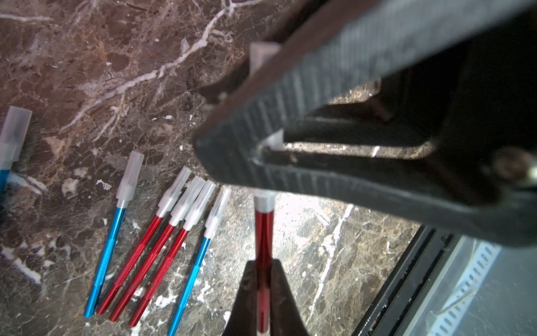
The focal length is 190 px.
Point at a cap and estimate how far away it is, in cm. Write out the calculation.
Pixel: (170, 196)
Edge pixels: (159, 216), (187, 167)
Span in the image = sqrt((187 - 159)^2 + (216 - 167)^2) = 56 px
Real span: about 4.9 cm
Distance from the camera = focal length * real span / span in the image = 190 * 4.9 / 56 = 16.6 cm
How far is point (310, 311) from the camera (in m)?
0.216
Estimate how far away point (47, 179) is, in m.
0.161
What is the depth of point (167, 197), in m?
0.173
